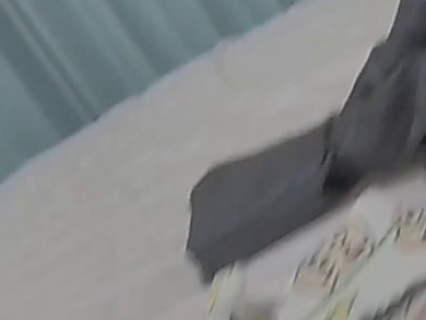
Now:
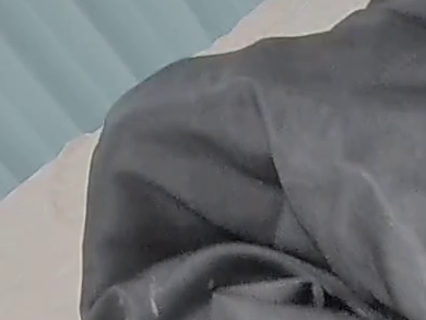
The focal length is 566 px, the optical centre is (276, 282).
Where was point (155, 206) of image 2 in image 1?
out of view
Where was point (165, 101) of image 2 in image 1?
out of view
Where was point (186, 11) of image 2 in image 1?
out of view
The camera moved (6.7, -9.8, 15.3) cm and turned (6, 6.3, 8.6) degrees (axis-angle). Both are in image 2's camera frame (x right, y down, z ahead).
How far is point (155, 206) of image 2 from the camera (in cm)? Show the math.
Same point in image 1: out of view, so can't triangulate
Estimated depth ≈ 14.2 cm
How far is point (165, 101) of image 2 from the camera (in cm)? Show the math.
Same point in image 1: out of view, so can't triangulate
Estimated depth ≈ 13.6 cm
